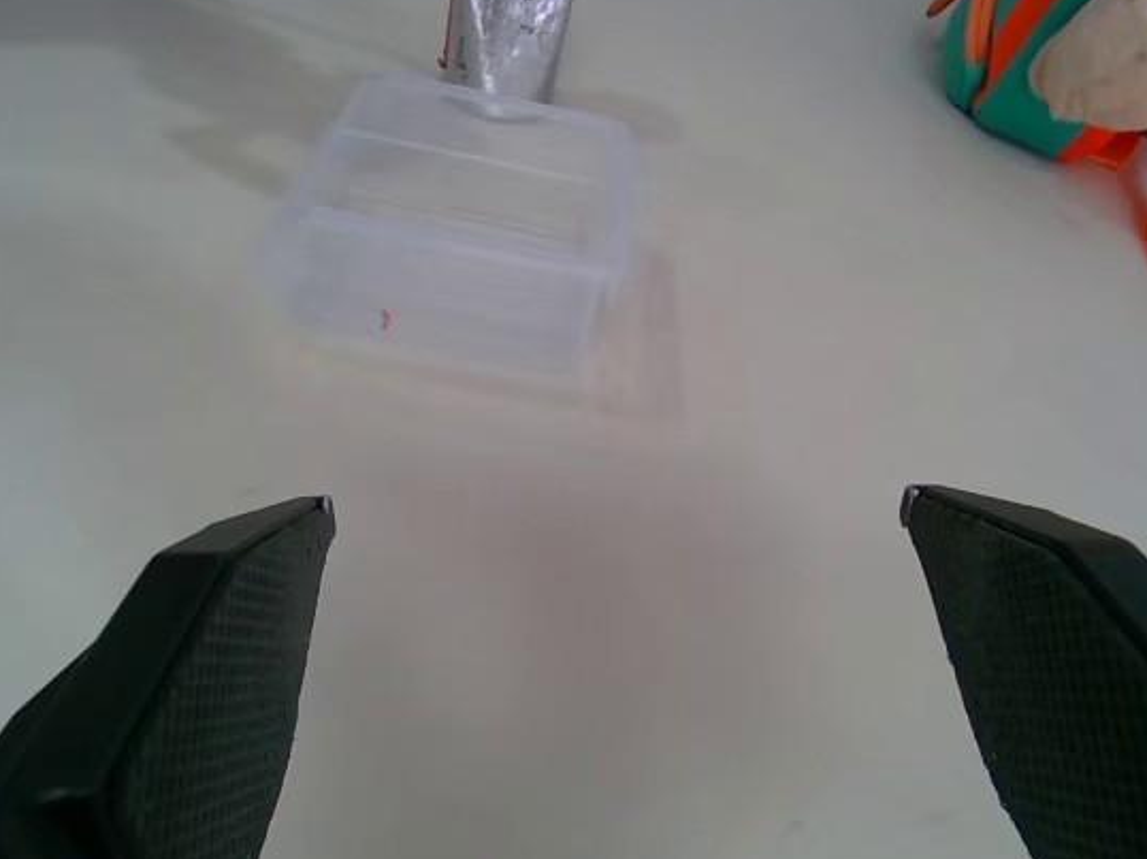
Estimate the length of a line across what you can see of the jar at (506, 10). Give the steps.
Physical size ≈ 5.0 cm
Edges: (451, 3), (567, 19)
Apparent size = sqrt((567 - 451)^2 + (19 - 3)^2) = 117 px
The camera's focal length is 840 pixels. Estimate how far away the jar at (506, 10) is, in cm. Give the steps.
Depth = focal length * physical size / apparent size = 840 * 5.0 / 117 = 35.9 cm
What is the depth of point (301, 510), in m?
0.10
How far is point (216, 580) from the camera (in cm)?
7.2
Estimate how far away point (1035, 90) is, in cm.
46.8
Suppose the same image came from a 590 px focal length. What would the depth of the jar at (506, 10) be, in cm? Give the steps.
Depth = focal length * physical size / apparent size = 590 * 5.0 / 117 = 25.2 cm
